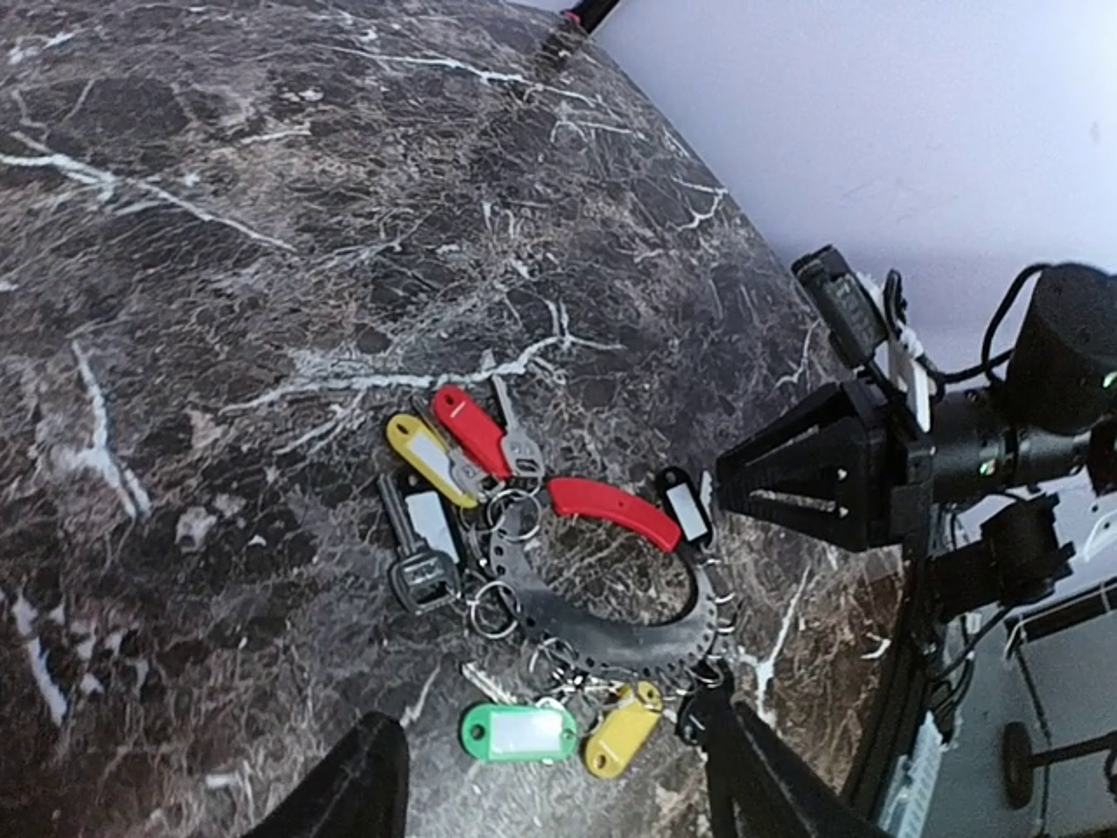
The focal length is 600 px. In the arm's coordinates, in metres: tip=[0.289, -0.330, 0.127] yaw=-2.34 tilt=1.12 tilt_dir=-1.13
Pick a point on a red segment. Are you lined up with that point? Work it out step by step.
Red segment: pixel (576, 496)
Where the gripper would land, going straight down: (350, 744)
Error right in the image ≈ 0.091 m
Error up in the image ≈ 0.116 m
Image right, in the arm's axes = (cos(yaw), sin(yaw)) = (cos(-2.34), sin(-2.34)) = (-0.696, -0.718)
Image up, in the arm's axes = (-sin(yaw), cos(yaw)) = (0.718, -0.696)
Move = error right · image right + error up · image up = 0.091 · (-0.696, -0.718) + 0.116 · (0.718, -0.696) = (0.020, -0.146) m
New position = tip + move = (0.289, -0.330) + (0.020, -0.146) = (0.309, -0.476) m
Length of the move = √(0.020² + (-0.146)²) = 0.147 m
Lined up (within 0.02 m)? 0.147 ≥ 0.02, so no
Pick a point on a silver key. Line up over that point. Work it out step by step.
Silver key: pixel (520, 449)
Where the gripper would land, going straight down: (350, 744)
Error right in the image ≈ 0.061 m
Error up in the image ≈ 0.131 m
Image right, in the arm's axes = (cos(yaw), sin(yaw)) = (cos(-2.34), sin(-2.34)) = (-0.696, -0.718)
Image up, in the arm's axes = (-sin(yaw), cos(yaw)) = (0.718, -0.696)
Move = error right · image right + error up · image up = 0.061 · (-0.696, -0.718) + 0.131 · (0.718, -0.696) = (0.052, -0.135) m
New position = tip + move = (0.289, -0.330) + (0.052, -0.135) = (0.341, -0.465) m
Length of the move = √(0.052² + (-0.135)²) = 0.145 m
Lined up already (within 0.02 m)? 0.145 ≥ 0.02, so no
